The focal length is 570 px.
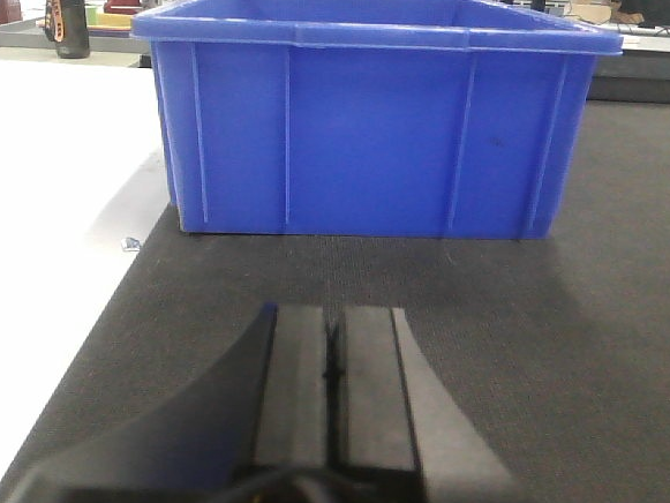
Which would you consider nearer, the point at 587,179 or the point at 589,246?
the point at 589,246

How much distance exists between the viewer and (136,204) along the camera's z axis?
1.898ft

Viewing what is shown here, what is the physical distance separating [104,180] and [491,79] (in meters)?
0.441

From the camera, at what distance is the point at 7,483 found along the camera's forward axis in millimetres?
249

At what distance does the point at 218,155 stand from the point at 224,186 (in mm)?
27

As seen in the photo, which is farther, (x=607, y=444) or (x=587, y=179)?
(x=587, y=179)

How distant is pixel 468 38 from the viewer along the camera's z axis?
398mm

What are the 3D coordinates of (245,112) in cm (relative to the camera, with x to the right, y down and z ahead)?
(-6.8, -10.5, 42.3)

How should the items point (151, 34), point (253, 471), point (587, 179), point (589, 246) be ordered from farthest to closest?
point (587, 179) > point (589, 246) > point (151, 34) > point (253, 471)

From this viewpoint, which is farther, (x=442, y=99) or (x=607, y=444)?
(x=442, y=99)

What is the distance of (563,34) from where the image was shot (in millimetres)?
405

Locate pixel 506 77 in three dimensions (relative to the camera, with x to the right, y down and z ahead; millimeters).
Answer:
(126, -128, 420)

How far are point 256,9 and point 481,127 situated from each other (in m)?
0.490

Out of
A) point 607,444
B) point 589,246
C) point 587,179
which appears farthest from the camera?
point 587,179

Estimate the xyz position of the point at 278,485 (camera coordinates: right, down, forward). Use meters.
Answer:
(-0.006, 0.026, 0.064)

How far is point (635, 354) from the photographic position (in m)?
0.358

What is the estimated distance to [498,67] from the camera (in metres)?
0.416

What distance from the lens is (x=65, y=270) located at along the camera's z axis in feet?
1.479

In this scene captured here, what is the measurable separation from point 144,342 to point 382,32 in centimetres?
25.8

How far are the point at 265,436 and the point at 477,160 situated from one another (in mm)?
408

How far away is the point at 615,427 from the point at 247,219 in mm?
297

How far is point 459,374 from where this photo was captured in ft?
1.086

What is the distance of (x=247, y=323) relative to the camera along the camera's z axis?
36.4cm
